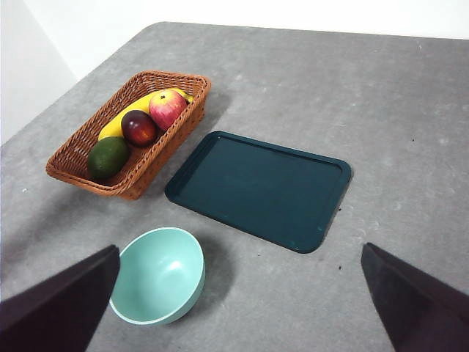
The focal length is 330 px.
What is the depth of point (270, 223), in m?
0.463
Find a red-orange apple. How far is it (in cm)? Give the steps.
Position in the image: (167, 109)
Endpoints: (153, 119), (179, 93)
Span in the image = √((179 - 153)² + (119 - 93)²) = 37 px
Actual span ≈ 6.7 cm
Depth = focal length · actual span / span in the image = 330 · 6.7 / 37 = 59.8 cm
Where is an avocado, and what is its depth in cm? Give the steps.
Position in the image: (107, 157)
Endpoints: (90, 174), (124, 140)
Span in the image = √((124 - 90)² + (174 - 140)²) = 48 px
Actual span ≈ 8.1 cm
Depth = focal length · actual span / span in the image = 330 · 8.1 / 48 = 55.7 cm
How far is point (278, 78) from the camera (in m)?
0.683
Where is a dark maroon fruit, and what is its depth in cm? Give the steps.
Position in the image: (138, 127)
Endpoints: (125, 139), (152, 118)
Span in the image = √((152 - 125)² + (139 - 118)²) = 34 px
Actual span ≈ 6.0 cm
Depth = focal length · actual span / span in the image = 330 · 6.0 / 34 = 58.2 cm
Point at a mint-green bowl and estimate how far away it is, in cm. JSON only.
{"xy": [157, 275], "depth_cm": 44.4}
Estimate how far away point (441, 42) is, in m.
0.639
